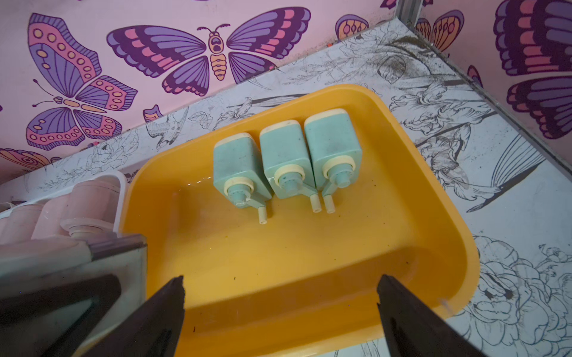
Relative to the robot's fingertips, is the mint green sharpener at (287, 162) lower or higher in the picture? Higher
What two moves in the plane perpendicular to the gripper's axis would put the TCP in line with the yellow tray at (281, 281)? Left: 2 mm, then down: 129 mm
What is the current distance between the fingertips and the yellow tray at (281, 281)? 164 mm
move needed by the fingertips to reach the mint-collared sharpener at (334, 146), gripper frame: Right: 55 mm, then up: 18 mm, then forward: 142 mm
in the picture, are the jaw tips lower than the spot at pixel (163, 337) No
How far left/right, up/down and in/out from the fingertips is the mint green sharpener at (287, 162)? Right: 5 mm, then up: 1 mm, then forward: 140 mm
